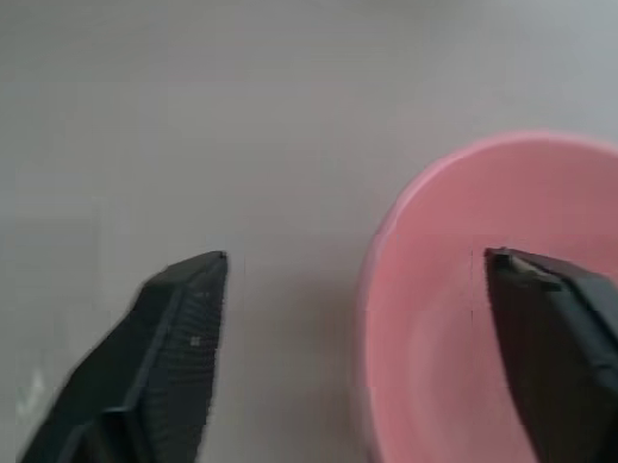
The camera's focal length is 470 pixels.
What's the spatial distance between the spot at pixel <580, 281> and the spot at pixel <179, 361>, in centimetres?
6 centimetres

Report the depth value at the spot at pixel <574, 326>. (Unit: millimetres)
67 millimetres

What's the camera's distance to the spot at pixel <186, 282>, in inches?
3 inches

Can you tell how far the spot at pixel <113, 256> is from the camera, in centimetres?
16 centimetres

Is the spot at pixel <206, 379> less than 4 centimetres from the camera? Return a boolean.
false

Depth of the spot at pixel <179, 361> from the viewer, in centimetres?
7 centimetres

